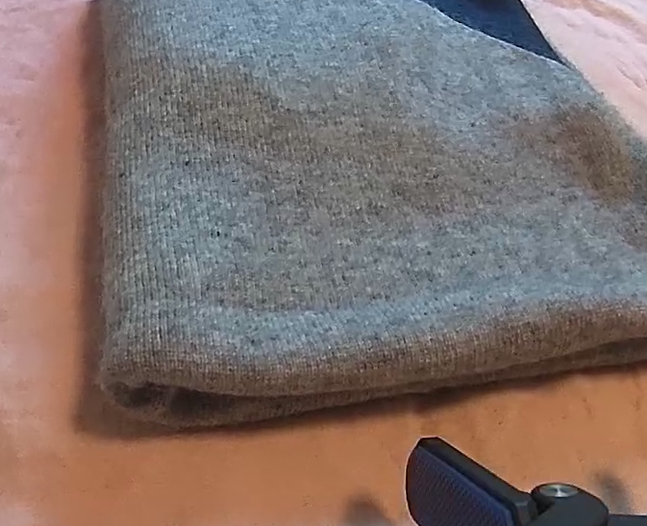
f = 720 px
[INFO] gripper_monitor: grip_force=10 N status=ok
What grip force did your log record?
The log recorded a grip force of 10 N.
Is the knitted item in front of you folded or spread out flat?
Folded
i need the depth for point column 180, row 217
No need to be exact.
18 cm, roughly.
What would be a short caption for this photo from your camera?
Grey knitwear on a soft pink-orange surface
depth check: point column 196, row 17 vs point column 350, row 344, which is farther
Point column 196, row 17.
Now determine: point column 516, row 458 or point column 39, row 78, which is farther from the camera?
Point column 39, row 78 is more distant.
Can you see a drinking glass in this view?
No, there is no drinking glass in view.
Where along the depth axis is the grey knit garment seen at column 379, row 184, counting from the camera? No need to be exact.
21 cm or so.
